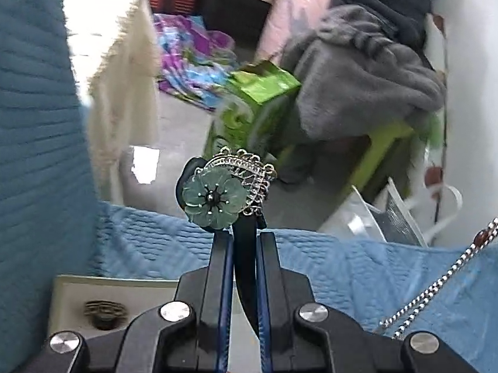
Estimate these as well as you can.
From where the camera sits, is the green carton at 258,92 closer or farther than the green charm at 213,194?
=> Farther.
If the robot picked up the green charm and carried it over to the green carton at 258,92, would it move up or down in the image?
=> Up.
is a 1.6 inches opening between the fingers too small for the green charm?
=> No.
